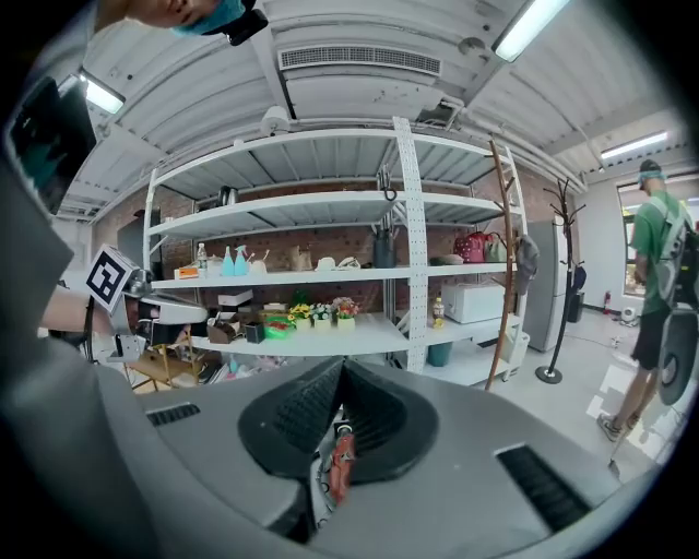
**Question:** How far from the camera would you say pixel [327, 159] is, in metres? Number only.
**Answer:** 1.066

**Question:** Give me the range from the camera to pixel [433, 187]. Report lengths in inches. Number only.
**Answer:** 55.6

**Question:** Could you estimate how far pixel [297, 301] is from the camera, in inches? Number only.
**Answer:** 48.2

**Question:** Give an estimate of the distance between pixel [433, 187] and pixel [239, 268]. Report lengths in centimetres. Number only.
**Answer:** 180.9

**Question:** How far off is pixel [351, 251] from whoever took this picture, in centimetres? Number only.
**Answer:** 147.2

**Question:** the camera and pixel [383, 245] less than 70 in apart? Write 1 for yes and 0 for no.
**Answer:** 1

